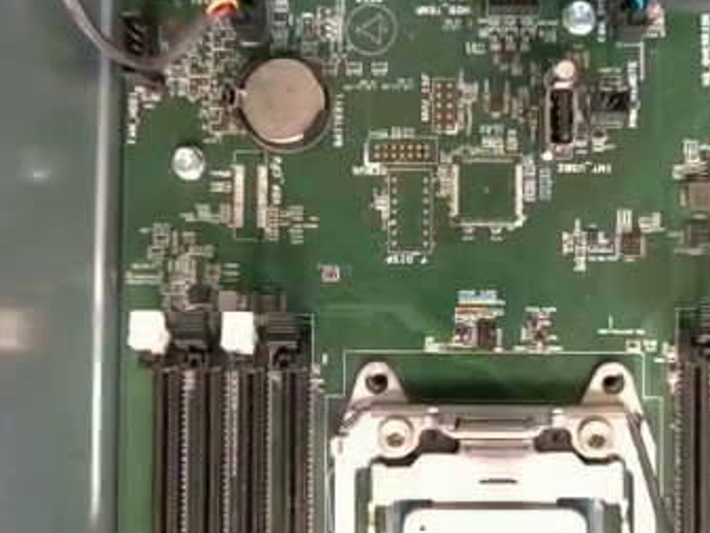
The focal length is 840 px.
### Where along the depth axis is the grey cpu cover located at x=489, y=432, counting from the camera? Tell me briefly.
About 0.189 m.

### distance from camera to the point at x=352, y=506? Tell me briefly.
Roughly 0.197 m.

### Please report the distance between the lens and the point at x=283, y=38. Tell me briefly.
Its depth is about 0.207 m.

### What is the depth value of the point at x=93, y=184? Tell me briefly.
Somewhere near 0.203 m.

